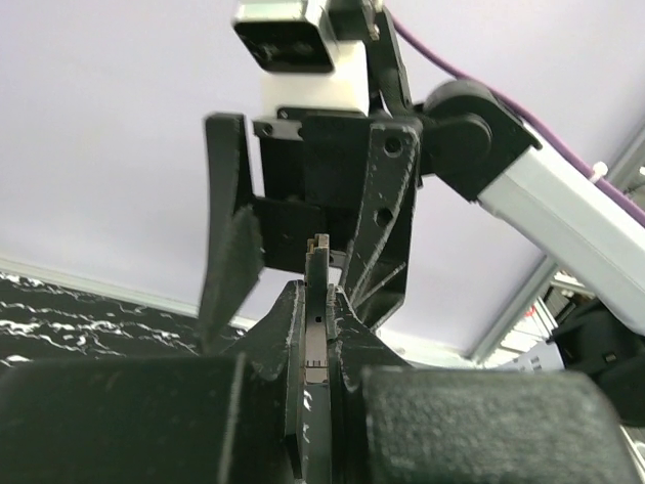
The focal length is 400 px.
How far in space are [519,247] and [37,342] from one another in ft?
2.555

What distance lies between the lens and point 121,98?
57.1cm

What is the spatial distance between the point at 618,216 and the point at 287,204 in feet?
0.731

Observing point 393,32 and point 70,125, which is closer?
point 393,32

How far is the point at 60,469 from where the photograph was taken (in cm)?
2.8

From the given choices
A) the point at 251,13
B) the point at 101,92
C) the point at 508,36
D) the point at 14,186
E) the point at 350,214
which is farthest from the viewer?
the point at 14,186

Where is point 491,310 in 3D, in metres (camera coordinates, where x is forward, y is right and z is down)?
(0.766, 0.328, 0.133)

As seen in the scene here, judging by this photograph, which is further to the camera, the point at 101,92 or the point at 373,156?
the point at 101,92

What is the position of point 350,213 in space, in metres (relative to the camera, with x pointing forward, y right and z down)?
(0.231, 0.016, -0.017)

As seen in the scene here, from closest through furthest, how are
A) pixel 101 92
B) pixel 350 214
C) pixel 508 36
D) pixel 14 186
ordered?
pixel 350 214 → pixel 508 36 → pixel 101 92 → pixel 14 186

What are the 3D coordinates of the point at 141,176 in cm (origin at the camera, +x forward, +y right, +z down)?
(63.3, -28.7, -10.4)

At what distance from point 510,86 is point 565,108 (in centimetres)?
9.1

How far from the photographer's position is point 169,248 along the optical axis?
2.307 ft

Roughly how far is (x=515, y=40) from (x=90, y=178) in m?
0.657

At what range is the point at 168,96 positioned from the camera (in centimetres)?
56.8

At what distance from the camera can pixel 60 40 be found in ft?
1.745

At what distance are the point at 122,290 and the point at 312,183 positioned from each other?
605mm

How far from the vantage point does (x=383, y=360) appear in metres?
0.082

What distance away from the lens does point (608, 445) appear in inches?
1.21

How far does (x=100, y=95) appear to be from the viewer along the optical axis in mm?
569

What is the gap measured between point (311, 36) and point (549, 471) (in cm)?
18.1

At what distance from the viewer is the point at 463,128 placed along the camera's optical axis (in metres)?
0.236

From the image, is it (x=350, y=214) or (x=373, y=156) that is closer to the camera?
(x=373, y=156)
